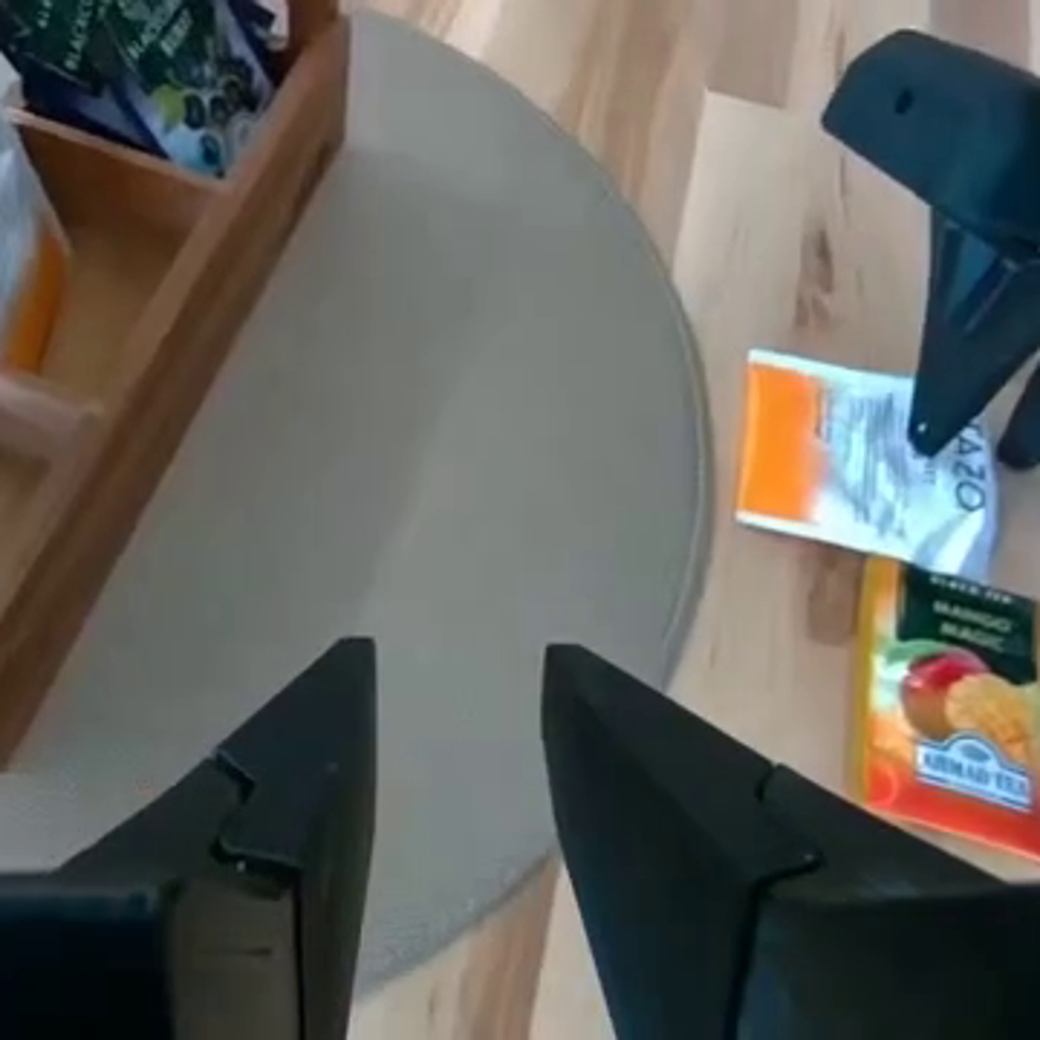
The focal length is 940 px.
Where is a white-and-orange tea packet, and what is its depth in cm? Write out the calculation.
Position in the image: (836, 486)
Edge pixels: (744, 439), (994, 488)
Size in pixels = √((994 − 744)² + (488 − 439)²) = 255 px
Physical size ≈ 8.0 cm
Distance from the camera = focal length × physical size / size in pixels = 940 × 8.0 / 255 = 29.5 cm
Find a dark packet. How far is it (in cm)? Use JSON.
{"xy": [143, 70], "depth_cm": 26.3}
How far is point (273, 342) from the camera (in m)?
0.298
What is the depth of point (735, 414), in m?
0.302
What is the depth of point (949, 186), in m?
0.212
